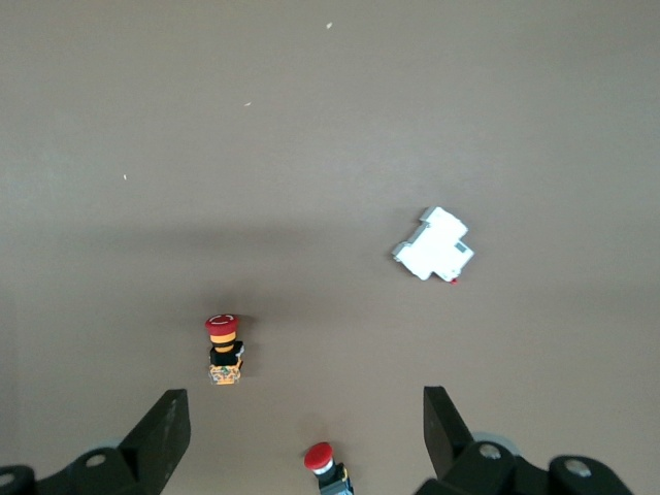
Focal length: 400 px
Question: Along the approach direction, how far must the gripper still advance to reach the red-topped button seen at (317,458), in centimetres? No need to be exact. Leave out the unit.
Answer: 30

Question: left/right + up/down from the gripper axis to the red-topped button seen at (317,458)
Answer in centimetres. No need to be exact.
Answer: left: 1, down: 23

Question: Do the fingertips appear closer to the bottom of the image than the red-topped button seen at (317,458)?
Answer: no

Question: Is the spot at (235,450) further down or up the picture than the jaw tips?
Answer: down

